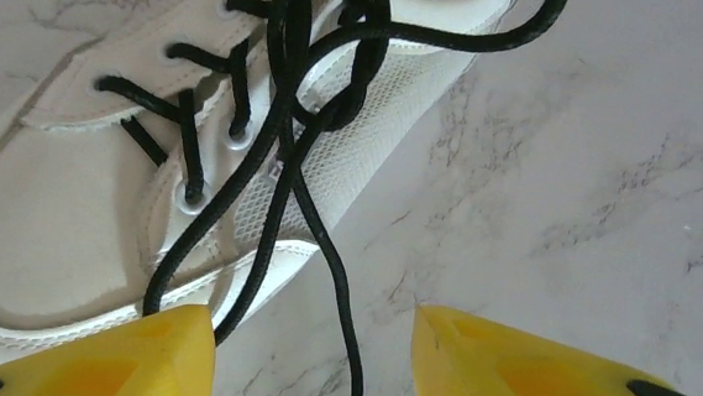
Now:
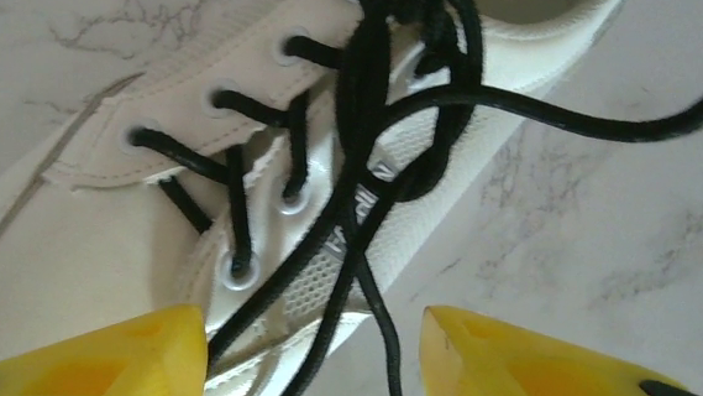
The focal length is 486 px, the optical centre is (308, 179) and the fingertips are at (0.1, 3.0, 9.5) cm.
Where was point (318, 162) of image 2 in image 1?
[257, 101]
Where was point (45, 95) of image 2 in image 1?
[25, 69]
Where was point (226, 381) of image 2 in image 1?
[185, 297]
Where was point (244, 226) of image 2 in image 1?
[195, 158]
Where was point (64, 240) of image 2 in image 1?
[41, 170]
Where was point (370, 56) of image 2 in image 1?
[293, 4]
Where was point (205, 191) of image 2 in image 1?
[161, 129]
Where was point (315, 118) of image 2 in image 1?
[254, 63]
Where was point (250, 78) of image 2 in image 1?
[198, 32]
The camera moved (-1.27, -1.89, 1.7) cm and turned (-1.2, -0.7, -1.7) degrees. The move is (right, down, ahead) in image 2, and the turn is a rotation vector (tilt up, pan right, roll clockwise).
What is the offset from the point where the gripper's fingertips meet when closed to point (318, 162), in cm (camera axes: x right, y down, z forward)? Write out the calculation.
In image 1: (257, 101)
Lens distortion: small
Corrected for the turn = (257, 101) rotated by (1.2, 0.7, 1.7) degrees = (265, 89)
Shift in y = 89 - 162 = -73 px
Pixels from centre = 89 - 179 = -90 px
Depth = (focal length * move down - pixels from centre * move ahead) / shift = (486 * (-1.89) - (-90) * 1.7) / (-73) = (-918.54 - (-153)) / (-73) = -765.54 / (-73) = 10.5 cm
Right of the camera = (x - centre x) * depth / focal length = (318 - 308) * 10.5 / 486 = 0.2 cm
Down from the camera = (y - centre y) * depth / focal length = (162 - 179) * 10.5 / 486 = -0.4 cm
Offset = (right, down, depth) - fingertips = (0.2, -0.4, 10.5) - (0.1, 3.0, 9.5) = (0.1, -3.4, 1.0) cm
Is that point where the fingertips would close? no
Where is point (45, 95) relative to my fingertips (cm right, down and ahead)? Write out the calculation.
In image 1: (25, 69)
Lens distortion: small
Corrected for the turn = (25, 69) rotated by (1.2, 0.7, 1.7) degrees = (35, 51)
Shift in y = 51 - 95 = -44 px
Pixels from centre = 51 - 179 = -128 px
Depth = (focal length * move down - pixels from centre * move ahead) / shift = (486 * (-1.89) - (-128) * 1.7) / (-44) = (-918.54 - (-217.6)) / (-44) = -700.94 / (-44) = 15.9 cm
Right of the camera = (x - centre x) * depth / focal length = (45 - 308) * 15.9 / 486 = -8.6 cm
Down from the camera = (y - centre y) * depth / focal length = (95 - 179) * 15.9 / 486 = -2.7 cm
Offset = (right, down, depth) - fingertips = (-8.6, -2.7, 15.9) - (0.1, 3.0, 9.5) = (-8.7, -5.7, 6.4) cm
Is that point where the fingertips would close? no
